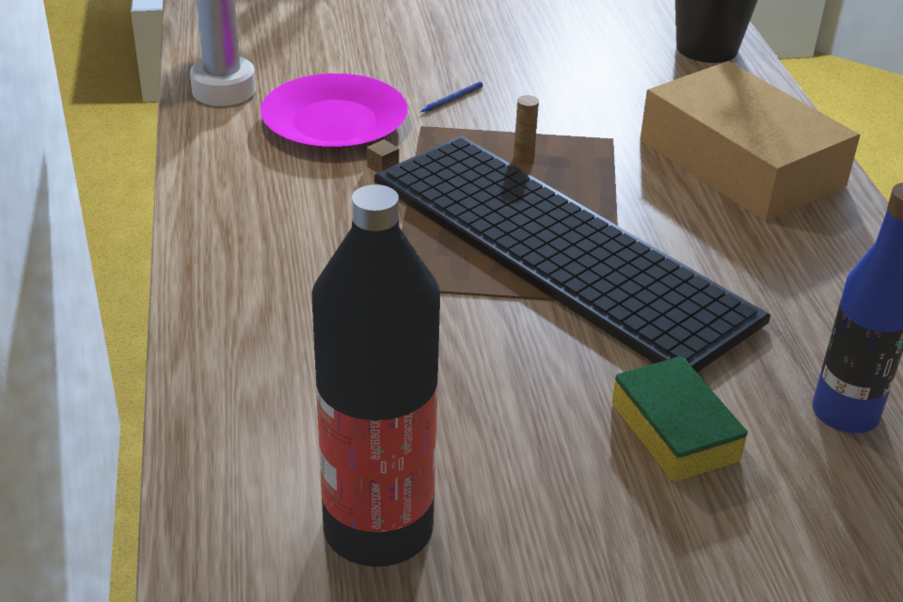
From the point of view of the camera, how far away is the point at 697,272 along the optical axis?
1259 mm

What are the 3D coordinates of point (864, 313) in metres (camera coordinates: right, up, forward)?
(0.337, -0.010, 1.034)

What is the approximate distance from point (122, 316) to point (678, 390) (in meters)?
1.795

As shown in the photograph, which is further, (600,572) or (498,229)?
(498,229)

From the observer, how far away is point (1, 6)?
1550mm

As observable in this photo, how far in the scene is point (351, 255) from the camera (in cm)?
82.8

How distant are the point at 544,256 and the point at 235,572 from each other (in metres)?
0.470

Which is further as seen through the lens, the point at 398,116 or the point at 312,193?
the point at 398,116

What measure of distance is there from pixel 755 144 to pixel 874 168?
6.552 ft

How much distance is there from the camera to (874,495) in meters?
1.051

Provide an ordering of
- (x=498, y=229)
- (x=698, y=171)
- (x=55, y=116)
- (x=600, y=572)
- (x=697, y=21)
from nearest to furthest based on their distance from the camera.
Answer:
1. (x=600, y=572)
2. (x=498, y=229)
3. (x=698, y=171)
4. (x=697, y=21)
5. (x=55, y=116)

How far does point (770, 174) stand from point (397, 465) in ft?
2.017

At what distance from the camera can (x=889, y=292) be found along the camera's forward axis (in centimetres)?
101.8

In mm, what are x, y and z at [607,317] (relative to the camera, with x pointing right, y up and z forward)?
(147, -16, 1199)

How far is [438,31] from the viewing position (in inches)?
66.78

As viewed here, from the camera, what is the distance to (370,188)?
2.710ft

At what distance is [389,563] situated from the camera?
976 millimetres
